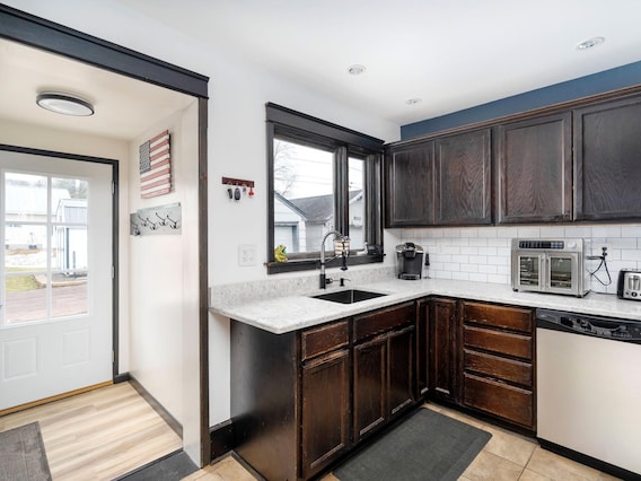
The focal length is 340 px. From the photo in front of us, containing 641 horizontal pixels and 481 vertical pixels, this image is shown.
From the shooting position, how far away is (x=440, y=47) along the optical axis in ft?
7.24

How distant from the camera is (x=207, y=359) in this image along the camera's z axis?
2170 millimetres

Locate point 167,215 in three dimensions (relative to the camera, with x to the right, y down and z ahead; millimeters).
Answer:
(-1154, -192, 2566)

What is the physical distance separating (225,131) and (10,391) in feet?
9.05

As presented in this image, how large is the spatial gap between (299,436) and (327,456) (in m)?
0.29

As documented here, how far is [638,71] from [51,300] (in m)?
4.96

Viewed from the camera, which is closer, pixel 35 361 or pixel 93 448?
pixel 93 448

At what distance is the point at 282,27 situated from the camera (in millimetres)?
1984

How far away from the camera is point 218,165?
223 cm

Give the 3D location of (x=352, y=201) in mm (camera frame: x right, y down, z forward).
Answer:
(326, -395, 3425)

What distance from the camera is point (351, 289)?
2.91 meters

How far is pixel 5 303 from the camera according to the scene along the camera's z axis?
2.76m

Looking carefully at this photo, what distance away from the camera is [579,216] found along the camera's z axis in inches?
94.8

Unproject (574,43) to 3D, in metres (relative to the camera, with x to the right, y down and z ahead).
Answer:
(1.62, -1.26, 2.14)

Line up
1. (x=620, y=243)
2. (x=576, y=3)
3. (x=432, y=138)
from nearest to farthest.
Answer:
(x=576, y=3)
(x=620, y=243)
(x=432, y=138)

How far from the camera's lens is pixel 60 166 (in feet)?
9.93

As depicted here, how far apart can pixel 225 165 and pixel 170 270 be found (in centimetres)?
92

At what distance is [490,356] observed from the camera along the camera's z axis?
2490 millimetres

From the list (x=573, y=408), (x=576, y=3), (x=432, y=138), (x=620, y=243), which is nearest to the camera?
(x=576, y=3)

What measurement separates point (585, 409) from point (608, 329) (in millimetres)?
527

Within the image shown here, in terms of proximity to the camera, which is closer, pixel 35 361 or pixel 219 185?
pixel 219 185

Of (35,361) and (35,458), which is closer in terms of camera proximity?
(35,458)

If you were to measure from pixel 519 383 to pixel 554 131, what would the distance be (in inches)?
72.7
